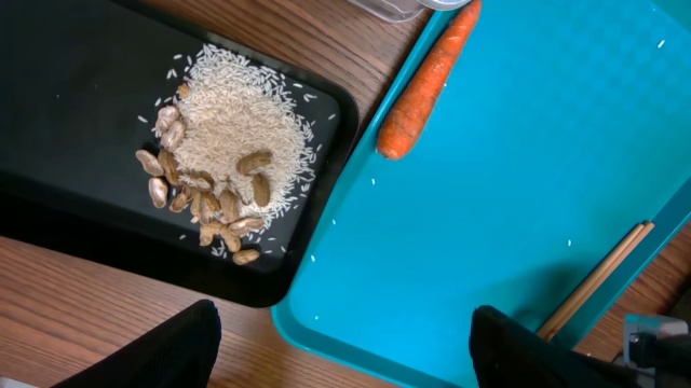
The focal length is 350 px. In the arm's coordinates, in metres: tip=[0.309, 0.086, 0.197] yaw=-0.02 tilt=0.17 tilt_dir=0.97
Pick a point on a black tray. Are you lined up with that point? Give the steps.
Black tray: at (87, 60)
Where the gripper would land: (322, 161)
Gap right in the image ≈ -0.167 m
Gap up in the image ≈ 0.075 m
Image right, in the arm's axes = (cos(yaw), sin(yaw)) = (cos(-0.02), sin(-0.02)) = (1.000, -0.020)
Image up, in the arm's axes = (-sin(yaw), cos(yaw)) = (0.020, 1.000)
Move = gap right × image right + gap up × image up = -0.167 × (1.000, -0.020) + 0.075 × (0.020, 1.000) = (-0.166, 0.078) m
New position = tip + move = (0.309, 0.086) + (-0.166, 0.078) = (0.143, 0.164) m
Length of the move = √((-0.166)² + 0.078²) = 0.183 m
Lined up (within 0.02 m)? 0.183 ≥ 0.02, so no
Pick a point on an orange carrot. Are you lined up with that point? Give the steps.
Orange carrot: at (411, 111)
Where the gripper would land: (322, 161)
Gap right in the image ≈ 0.065 m
Gap up in the image ≈ 0.042 m
Image right, in the arm's axes = (cos(yaw), sin(yaw)) = (cos(-0.02), sin(-0.02)) = (1.000, -0.020)
Image up, in the arm's axes = (-sin(yaw), cos(yaw)) = (0.020, 1.000)
Move = gap right × image right + gap up × image up = 0.065 × (1.000, -0.020) + 0.042 × (0.020, 1.000) = (0.066, 0.041) m
New position = tip + move = (0.309, 0.086) + (0.066, 0.041) = (0.375, 0.127) m
Length of the move = √(0.066² + 0.041²) = 0.078 m
Lined up (within 0.02 m)? 0.078 ≥ 0.02, so no
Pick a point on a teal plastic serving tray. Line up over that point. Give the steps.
Teal plastic serving tray: at (476, 224)
Where the gripper would land: (322, 161)
Gap right in the image ≈ 0.138 m
Gap up in the image ≈ -0.059 m
Image right, in the arm's axes = (cos(yaw), sin(yaw)) = (cos(-0.02), sin(-0.02)) = (1.000, -0.020)
Image up, in the arm's axes = (-sin(yaw), cos(yaw)) = (0.020, 1.000)
Move = gap right × image right + gap up × image up = 0.138 × (1.000, -0.020) + (-0.059) × (0.020, 1.000) = (0.137, -0.062) m
New position = tip + move = (0.309, 0.086) + (0.137, -0.062) = (0.446, 0.024) m
Length of the move = √(0.137² + (-0.062)²) = 0.150 m
Already lined up (within 0.02 m)? 0.150 ≥ 0.02, so no
